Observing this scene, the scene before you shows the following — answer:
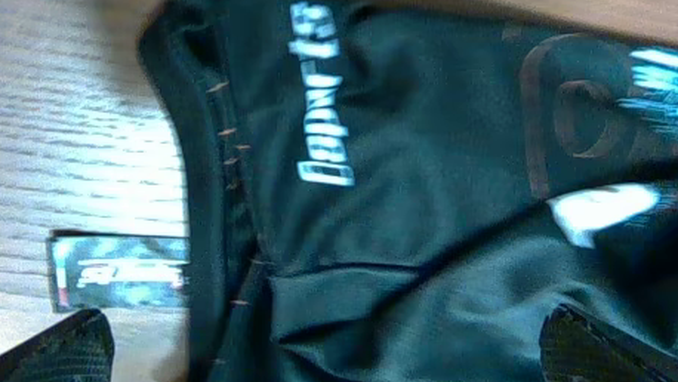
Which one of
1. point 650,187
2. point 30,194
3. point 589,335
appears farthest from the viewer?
point 650,187

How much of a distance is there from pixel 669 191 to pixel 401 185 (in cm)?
10.0

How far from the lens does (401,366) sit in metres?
0.179

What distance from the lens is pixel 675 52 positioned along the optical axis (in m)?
0.168

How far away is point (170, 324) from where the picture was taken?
0.597 ft

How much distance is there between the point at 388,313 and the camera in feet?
0.574

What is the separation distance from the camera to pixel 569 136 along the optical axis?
0.166 meters

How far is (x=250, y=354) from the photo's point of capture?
0.595 ft

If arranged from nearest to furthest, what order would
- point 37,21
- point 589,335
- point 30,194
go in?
point 589,335
point 37,21
point 30,194

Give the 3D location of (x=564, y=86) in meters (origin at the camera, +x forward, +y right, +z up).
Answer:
(0.161, 0.076, 0.035)

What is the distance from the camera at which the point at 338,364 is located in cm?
18.0

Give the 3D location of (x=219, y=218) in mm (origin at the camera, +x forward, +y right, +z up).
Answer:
(160, -40, -9)

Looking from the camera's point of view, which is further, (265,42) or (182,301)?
(182,301)

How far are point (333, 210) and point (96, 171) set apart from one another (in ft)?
0.249

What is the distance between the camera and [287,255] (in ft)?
0.528

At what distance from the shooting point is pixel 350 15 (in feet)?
0.449

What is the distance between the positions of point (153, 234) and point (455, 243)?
103 millimetres

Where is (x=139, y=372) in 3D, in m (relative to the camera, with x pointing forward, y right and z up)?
(0.190, -0.078, -0.071)

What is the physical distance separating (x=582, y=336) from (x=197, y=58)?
114 millimetres

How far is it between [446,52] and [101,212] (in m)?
0.122

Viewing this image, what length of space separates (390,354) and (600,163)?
101mm

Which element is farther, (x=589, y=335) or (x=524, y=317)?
(x=524, y=317)
